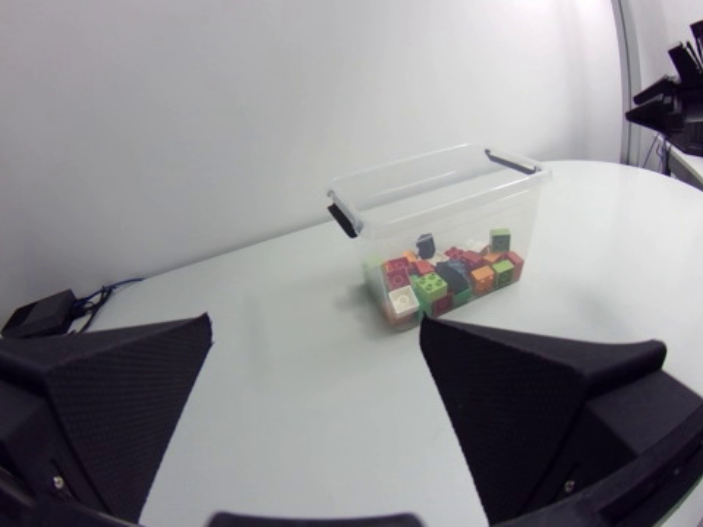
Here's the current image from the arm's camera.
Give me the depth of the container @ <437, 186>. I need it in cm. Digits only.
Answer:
51.9
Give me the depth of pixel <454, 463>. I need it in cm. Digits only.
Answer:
27.3
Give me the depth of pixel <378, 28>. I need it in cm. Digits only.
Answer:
60.0
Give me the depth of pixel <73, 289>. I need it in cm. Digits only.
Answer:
64.8
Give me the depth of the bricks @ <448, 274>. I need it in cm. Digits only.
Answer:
41.5
